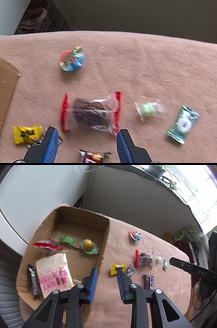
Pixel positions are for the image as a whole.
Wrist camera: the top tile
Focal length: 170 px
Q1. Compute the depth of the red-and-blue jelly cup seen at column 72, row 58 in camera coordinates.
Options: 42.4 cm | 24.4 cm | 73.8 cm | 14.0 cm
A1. 24.4 cm

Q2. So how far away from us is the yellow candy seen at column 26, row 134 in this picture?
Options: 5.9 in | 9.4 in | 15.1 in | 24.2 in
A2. 9.4 in

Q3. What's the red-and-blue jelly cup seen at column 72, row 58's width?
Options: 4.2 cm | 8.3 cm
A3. 4.2 cm

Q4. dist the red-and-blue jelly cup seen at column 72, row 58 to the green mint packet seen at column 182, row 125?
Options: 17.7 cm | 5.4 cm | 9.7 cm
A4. 17.7 cm

